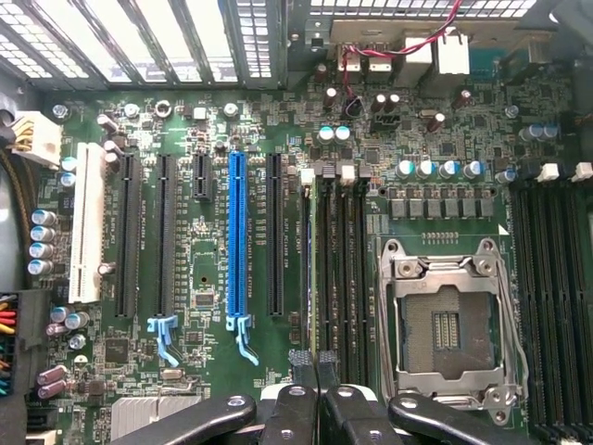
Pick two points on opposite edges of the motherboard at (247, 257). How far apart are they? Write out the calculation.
Actual span ≈ 27.2 cm
Opposite edges: (34, 263), (515, 251)
Span in the image = √((515 - 34)² + (263 - 251)²) = 481 px
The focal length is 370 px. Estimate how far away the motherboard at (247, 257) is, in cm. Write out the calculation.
Depth = focal length × actual span / span in the image = 370 × 27.2 / 481 = 20.9 cm
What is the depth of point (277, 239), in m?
0.205
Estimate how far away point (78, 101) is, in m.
0.216
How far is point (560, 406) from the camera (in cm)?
20.1
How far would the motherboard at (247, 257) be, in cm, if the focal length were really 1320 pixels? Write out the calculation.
Depth = focal length × actual span / span in the image = 1320 × 27.2 / 481 = 74.6 cm
